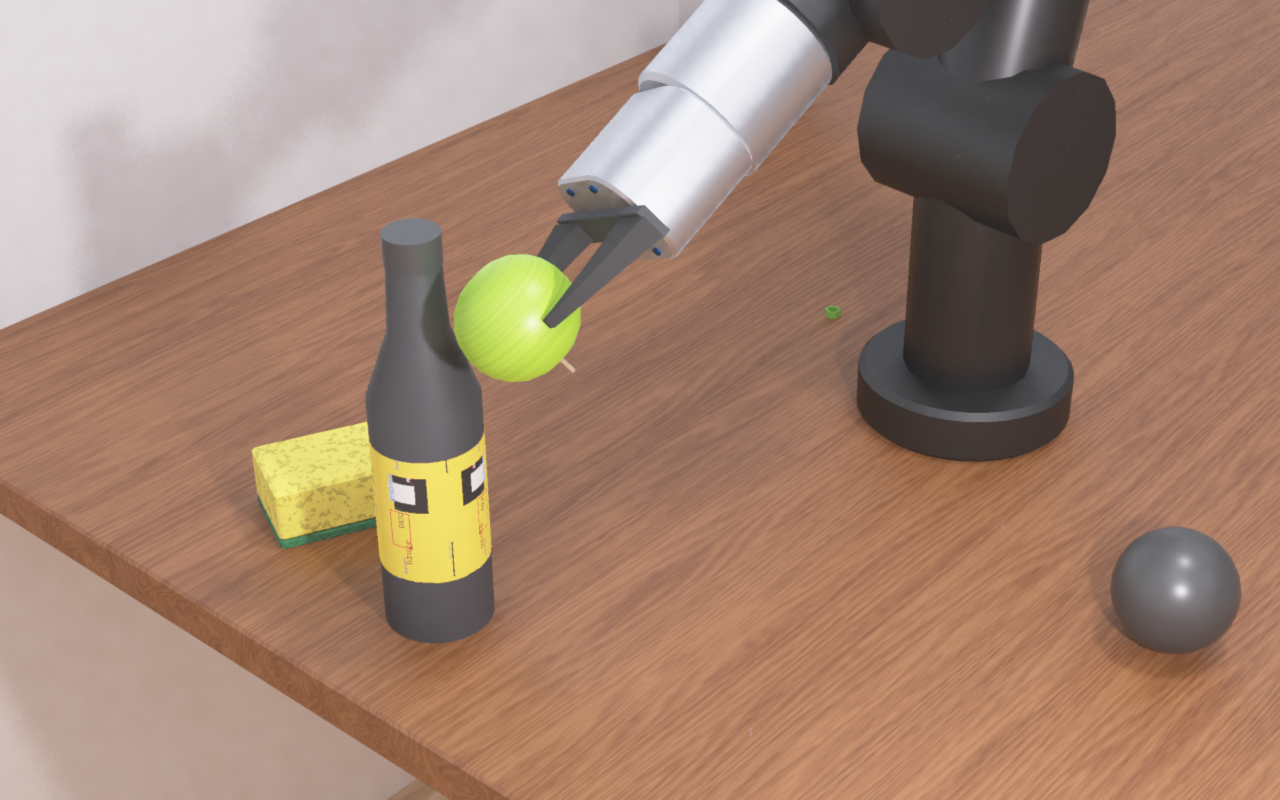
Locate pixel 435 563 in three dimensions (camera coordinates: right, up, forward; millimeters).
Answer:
(-107, -86, 1031)

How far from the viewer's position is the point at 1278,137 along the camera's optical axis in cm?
162.3

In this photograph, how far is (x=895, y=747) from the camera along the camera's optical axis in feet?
3.223

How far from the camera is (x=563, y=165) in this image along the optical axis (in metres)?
1.589

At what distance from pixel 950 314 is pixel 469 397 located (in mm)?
336

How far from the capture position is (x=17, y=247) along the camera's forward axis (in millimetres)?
1351

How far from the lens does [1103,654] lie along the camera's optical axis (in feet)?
3.425

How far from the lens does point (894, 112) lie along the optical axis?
114.5cm

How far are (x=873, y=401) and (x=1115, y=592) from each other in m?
0.241

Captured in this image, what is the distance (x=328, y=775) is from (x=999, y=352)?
872 mm

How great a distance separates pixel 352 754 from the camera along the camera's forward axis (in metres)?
1.820

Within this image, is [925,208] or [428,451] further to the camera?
[925,208]

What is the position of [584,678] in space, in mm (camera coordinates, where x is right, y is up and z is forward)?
(-29, -146, 1031)

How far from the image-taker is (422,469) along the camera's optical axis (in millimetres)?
1000

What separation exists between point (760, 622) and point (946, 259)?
256mm

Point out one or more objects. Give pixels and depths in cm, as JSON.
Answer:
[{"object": "sponge", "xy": [316, 485], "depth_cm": 112.2}, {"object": "bottle", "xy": [427, 451], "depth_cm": 99.5}]

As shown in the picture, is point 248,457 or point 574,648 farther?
point 248,457

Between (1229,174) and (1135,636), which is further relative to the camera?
(1229,174)
